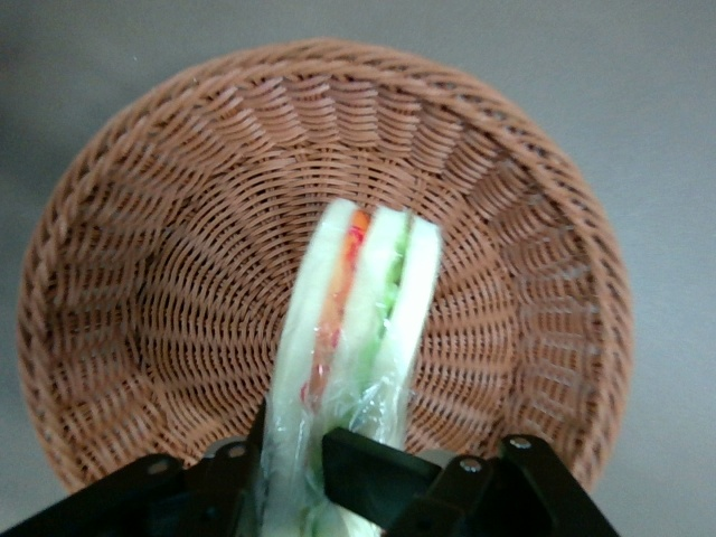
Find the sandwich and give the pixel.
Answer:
(364, 303)

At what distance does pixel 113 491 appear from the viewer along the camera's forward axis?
98 millimetres

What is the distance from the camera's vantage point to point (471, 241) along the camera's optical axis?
0.768 ft

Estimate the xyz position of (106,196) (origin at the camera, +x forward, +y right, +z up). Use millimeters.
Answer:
(201, -119, 36)

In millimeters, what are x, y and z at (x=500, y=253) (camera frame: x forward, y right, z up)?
(238, 77, 11)

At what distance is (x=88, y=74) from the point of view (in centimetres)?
23.6

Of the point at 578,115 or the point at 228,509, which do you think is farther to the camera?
the point at 578,115

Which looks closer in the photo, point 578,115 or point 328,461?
point 328,461

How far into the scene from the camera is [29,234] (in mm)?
251

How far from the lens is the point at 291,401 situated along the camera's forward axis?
0.139 m

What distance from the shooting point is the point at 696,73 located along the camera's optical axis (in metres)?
0.235

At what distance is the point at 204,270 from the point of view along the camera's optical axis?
238 mm

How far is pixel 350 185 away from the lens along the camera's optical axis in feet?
0.756

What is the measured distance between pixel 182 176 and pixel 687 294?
293mm

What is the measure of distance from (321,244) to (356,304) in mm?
26

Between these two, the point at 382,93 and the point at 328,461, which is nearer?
the point at 328,461

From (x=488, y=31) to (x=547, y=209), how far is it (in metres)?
0.108

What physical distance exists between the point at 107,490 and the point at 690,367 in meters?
0.307
